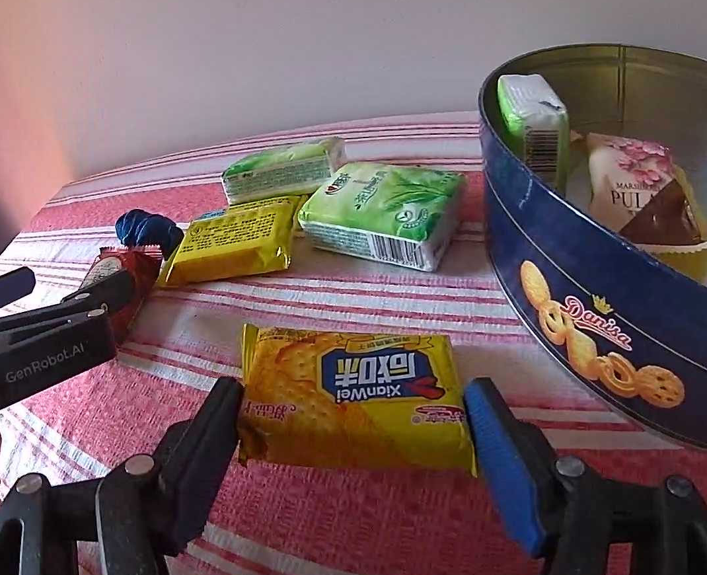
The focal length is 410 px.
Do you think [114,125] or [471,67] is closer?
[471,67]

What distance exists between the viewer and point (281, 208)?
21.4 cm

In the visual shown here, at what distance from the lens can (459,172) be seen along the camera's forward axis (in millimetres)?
239

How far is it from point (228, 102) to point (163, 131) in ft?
0.314

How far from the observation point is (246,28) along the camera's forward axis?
0.948 feet

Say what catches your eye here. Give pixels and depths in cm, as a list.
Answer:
- yellow biscuit pack [358, 398]: 11.2 cm

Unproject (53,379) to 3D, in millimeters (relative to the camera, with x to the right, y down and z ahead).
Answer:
(-110, 34, 117)

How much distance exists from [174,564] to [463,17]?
0.364 meters

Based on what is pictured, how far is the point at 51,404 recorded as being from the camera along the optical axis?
0.177 m

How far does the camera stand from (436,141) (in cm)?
27.2

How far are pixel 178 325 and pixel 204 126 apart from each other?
26.2 cm

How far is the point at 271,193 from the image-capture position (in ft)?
0.763

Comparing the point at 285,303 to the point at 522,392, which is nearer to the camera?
the point at 522,392

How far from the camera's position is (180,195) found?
30.8 centimetres

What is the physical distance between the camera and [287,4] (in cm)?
26.8

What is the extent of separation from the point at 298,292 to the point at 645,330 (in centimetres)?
15.0

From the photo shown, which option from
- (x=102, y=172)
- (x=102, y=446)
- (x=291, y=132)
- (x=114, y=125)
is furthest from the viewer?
(x=102, y=172)

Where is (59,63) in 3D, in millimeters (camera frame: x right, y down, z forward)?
(-352, -265, 335)
